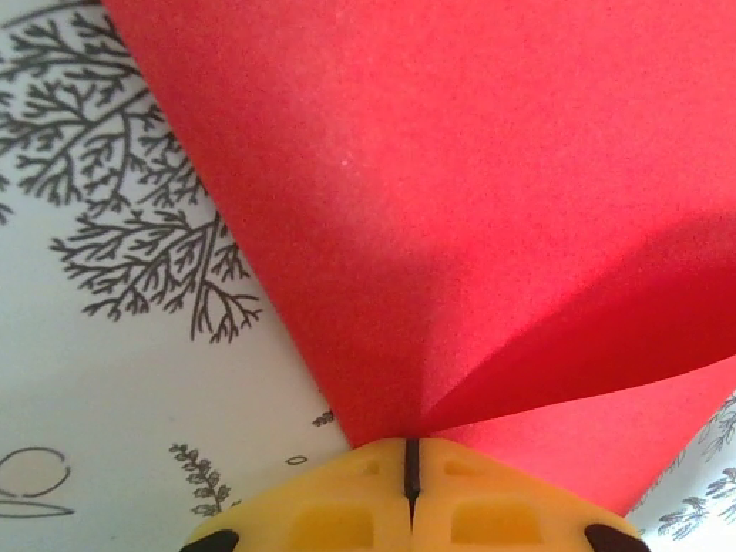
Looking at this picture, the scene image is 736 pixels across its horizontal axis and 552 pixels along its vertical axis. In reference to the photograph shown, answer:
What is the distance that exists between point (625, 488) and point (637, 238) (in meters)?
0.068

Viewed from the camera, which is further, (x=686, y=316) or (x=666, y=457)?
(x=666, y=457)

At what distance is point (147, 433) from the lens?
7.1cm

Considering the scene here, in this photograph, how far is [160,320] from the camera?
0.065 m

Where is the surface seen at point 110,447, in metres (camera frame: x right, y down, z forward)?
(-0.031, 0.021, 0.069)

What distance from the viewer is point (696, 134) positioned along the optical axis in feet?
0.301

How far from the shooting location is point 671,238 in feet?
0.324

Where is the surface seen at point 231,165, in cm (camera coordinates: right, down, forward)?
(-1.5, -1.2, 6.1)

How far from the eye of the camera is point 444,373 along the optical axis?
0.087m

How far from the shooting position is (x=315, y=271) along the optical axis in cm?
7.0

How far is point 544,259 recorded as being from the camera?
0.087 metres

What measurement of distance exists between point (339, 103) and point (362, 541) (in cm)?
5.5

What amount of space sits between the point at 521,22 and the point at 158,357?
0.061m

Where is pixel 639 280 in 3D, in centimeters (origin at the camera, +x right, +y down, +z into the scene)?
(5.0, 0.1, 10.0)

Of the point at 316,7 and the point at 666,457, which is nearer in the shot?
the point at 316,7

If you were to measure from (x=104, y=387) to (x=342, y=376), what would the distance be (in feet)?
0.099

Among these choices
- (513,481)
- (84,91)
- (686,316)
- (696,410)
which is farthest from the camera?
(696,410)

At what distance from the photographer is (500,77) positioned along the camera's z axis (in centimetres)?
7.1

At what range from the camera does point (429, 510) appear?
0.067 metres

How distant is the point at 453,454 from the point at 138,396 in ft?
0.146

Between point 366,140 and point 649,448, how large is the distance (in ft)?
0.344

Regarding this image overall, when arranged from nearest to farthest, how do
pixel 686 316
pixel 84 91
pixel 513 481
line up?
pixel 84 91
pixel 513 481
pixel 686 316

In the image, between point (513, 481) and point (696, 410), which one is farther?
point (696, 410)
